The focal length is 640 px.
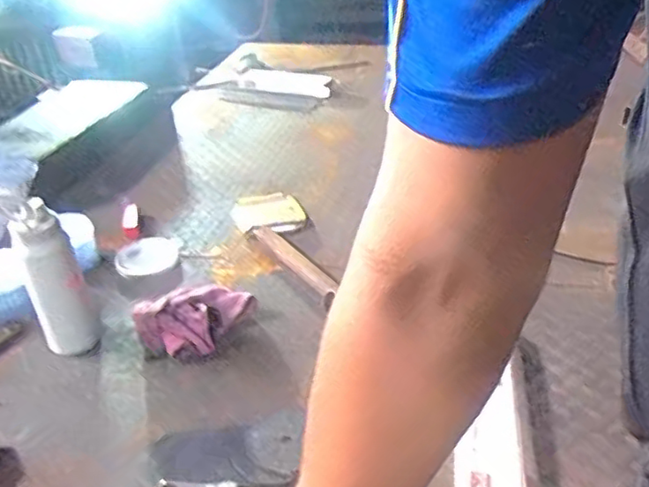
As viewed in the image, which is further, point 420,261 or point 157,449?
point 157,449

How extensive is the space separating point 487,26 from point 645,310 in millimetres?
340

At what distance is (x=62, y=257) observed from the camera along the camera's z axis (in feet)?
3.21

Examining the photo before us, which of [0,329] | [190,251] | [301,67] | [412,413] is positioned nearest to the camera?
[412,413]

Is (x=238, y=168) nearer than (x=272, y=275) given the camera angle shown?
No

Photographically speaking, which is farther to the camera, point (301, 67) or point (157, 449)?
point (301, 67)

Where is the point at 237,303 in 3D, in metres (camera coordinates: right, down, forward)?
(-0.147, 0.103, 1.087)

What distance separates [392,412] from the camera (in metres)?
0.32

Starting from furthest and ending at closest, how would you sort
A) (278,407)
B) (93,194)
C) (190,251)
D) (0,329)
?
(93,194) → (190,251) → (0,329) → (278,407)

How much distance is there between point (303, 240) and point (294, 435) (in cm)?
51.8

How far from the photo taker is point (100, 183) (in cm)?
159.9

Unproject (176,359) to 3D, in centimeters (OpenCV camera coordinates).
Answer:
(-23.2, 18.2, 100.6)

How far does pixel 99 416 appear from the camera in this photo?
0.93 metres

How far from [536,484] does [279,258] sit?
65.2 cm

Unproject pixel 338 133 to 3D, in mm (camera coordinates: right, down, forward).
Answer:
(38, -301, 1751)

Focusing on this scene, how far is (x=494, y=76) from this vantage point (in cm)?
22.4

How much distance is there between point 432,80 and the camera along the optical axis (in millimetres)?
242

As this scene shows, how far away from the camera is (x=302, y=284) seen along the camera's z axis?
3.799ft

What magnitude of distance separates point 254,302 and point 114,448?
0.33 metres

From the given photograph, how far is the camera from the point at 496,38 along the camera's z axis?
0.22m

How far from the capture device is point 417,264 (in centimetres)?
28.8

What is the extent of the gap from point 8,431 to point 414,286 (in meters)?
0.81

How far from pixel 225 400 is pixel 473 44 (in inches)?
31.77
